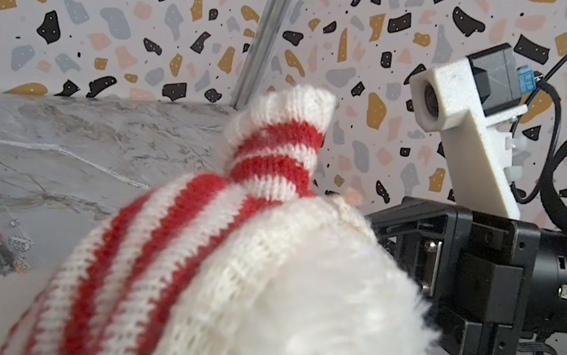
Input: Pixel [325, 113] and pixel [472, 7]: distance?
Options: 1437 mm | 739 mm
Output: 739 mm
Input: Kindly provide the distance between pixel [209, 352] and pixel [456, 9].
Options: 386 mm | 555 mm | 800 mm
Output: 800 mm
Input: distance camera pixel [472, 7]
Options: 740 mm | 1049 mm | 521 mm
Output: 740 mm
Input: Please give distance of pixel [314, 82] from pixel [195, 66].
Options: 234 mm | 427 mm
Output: 234 mm
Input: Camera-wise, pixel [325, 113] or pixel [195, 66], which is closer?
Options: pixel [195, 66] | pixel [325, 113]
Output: pixel [325, 113]
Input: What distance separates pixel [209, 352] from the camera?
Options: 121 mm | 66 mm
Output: 66 mm
